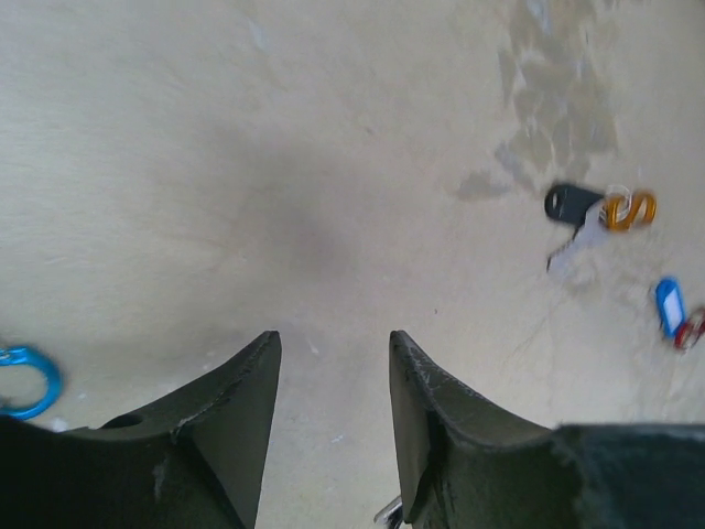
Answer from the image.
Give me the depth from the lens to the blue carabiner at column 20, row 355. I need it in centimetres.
13.2
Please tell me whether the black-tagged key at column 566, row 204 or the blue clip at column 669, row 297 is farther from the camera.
blue clip
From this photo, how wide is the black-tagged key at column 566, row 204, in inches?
0.8
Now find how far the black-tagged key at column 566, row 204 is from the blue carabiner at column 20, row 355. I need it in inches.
9.7
